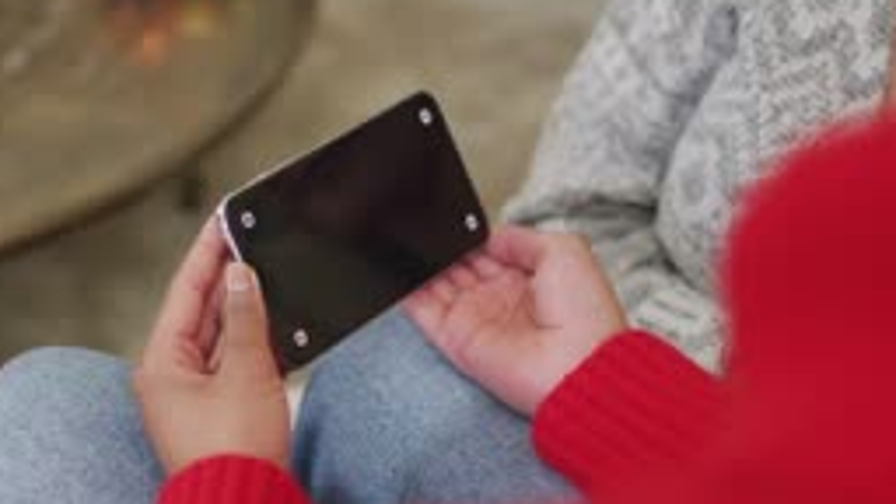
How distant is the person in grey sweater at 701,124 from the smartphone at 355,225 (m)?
About 0.24m
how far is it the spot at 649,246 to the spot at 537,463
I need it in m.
About 0.27m
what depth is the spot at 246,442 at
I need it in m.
About 1.49m
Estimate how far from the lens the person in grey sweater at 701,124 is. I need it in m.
About 1.74m
